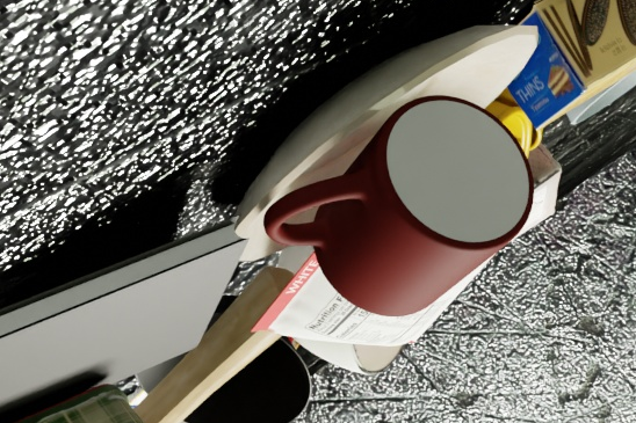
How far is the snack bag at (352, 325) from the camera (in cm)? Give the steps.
Edges: (280, 267), (551, 204)
Actual size ≈ 16.1 cm
Size in pixels = √((551 − 280)² + (267 − 204)²) = 278 px
Focal length ≈ 1060 px
Depth = focal length × actual size / size in pixels = 1060 × 16.1 / 278 = 61.4 cm
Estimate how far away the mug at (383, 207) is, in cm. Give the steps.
Edges: (324, 277), (512, 135)
Actual size ≈ 10.4 cm
Size in pixels = √((512 − 324)² + (277 − 135)²) = 236 px
Depth = focal length × actual size / size in pixels = 1060 × 10.4 / 236 = 46.7 cm
